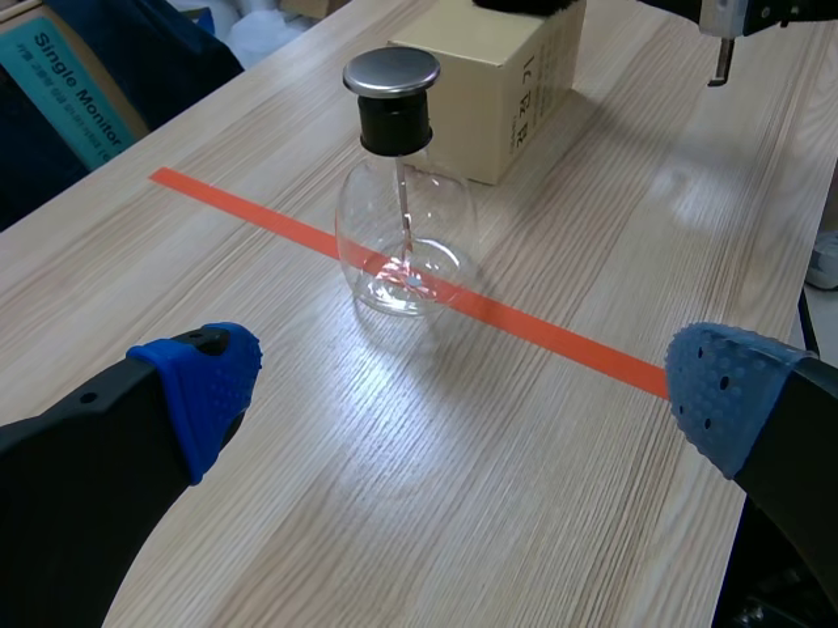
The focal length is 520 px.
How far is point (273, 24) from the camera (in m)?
2.142
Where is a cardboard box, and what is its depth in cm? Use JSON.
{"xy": [507, 64], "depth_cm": 35.6}
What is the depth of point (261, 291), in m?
0.381
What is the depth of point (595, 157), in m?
0.444
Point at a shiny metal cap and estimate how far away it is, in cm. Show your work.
Pixel: (394, 71)
Endpoints: (343, 73), (439, 73)
Apparent size = 439 − 343 = 96 px
Real size ≈ 4.8 cm
Depth = focal length × real size / apparent size = 520 × 4.8 / 96 = 26.0 cm
